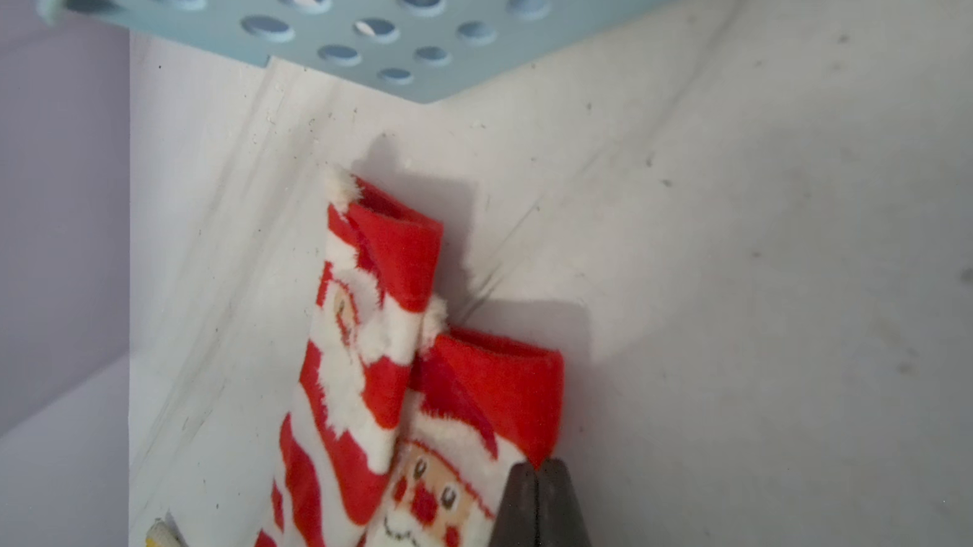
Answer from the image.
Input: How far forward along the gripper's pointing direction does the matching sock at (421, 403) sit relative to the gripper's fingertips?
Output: 1.0 in.
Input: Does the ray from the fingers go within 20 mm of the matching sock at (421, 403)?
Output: No.
